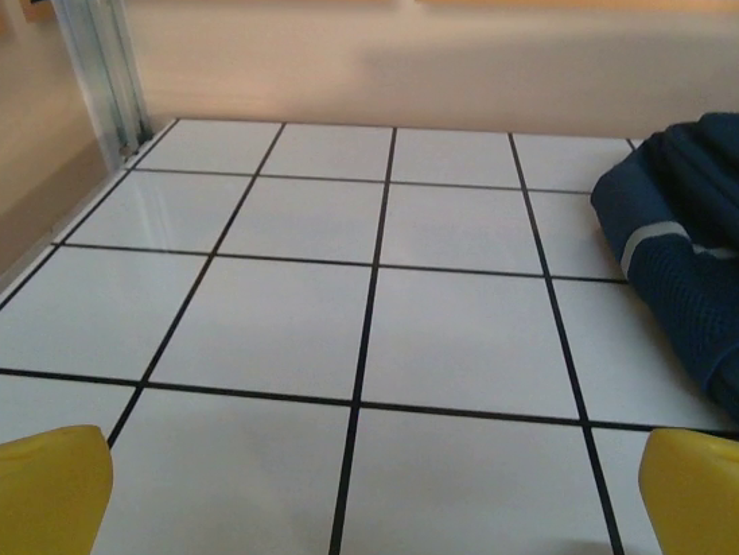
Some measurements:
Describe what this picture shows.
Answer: A white tiled surface with dark grout lines sits against a beige wall, with a dark blue fabric item on the right and two yellow gripper fingertips at the lower corners.
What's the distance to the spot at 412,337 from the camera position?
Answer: around 27.1 cm
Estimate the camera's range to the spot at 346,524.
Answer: around 19.6 cm
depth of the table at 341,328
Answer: around 27.6 cm
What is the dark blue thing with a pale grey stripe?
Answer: It looks like a piece of fabric, perhaps a bag or a garment.
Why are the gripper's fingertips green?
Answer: They aren't green; they're yellow.
